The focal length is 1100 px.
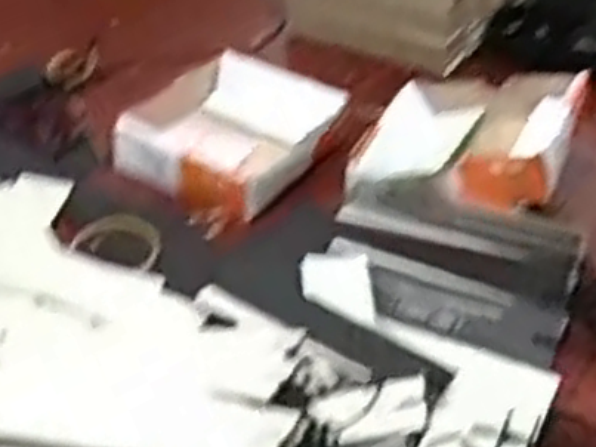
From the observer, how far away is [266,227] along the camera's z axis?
2.034ft

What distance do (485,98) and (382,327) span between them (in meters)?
0.228

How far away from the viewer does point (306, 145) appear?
0.637m

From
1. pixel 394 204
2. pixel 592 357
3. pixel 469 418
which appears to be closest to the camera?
pixel 469 418

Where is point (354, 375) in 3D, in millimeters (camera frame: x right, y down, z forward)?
(25, 68, 492)

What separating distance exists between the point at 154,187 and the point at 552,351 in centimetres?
25.0

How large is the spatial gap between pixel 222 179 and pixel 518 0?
1.104 ft

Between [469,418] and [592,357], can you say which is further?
[592,357]

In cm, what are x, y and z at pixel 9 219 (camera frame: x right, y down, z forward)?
(-15.4, -0.2, 59.2)

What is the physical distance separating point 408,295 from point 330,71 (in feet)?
0.936

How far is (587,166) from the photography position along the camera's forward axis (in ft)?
2.259

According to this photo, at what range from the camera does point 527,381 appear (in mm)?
502

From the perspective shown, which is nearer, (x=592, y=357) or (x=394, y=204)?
(x=592, y=357)

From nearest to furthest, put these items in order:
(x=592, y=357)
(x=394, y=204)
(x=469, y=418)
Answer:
1. (x=469, y=418)
2. (x=592, y=357)
3. (x=394, y=204)

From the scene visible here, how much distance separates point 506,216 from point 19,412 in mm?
277

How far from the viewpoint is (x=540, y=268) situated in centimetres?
55.4

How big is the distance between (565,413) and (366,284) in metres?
0.114

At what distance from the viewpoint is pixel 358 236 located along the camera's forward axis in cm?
58.4

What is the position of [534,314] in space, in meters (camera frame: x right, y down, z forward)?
(0.118, 0.045, 0.543)

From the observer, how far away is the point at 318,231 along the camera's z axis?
1.952 ft

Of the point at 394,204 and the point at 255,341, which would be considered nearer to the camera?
the point at 255,341

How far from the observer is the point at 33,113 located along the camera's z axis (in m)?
0.717

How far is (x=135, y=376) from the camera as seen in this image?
1.466 ft
